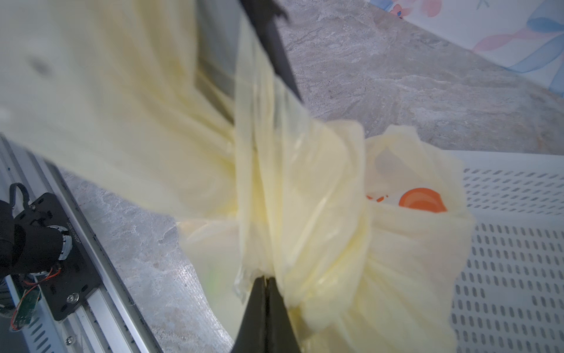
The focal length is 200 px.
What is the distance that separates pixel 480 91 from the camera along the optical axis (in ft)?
1.176

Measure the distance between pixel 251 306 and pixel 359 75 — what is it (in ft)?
1.421

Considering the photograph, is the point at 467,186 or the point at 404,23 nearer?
the point at 467,186

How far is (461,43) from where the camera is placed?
0.396 m

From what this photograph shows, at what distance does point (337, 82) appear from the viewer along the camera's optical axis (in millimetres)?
389

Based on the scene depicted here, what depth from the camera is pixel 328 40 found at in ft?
1.398

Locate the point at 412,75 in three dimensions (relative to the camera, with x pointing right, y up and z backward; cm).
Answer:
(27.7, 18.2, -38.0)

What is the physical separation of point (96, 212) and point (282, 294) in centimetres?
40.7

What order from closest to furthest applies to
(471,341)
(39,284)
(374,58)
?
1. (471,341)
2. (39,284)
3. (374,58)

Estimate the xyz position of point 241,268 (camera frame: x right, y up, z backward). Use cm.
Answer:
(-1.3, -4.0, -9.3)

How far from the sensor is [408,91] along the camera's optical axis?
36.9 cm

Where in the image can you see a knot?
(274,190)

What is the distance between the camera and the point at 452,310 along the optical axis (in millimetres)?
262

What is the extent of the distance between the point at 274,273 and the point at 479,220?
36.6cm

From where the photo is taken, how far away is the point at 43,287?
0.994 feet

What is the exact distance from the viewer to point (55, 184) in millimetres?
371

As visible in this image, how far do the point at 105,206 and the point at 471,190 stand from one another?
1.851 feet
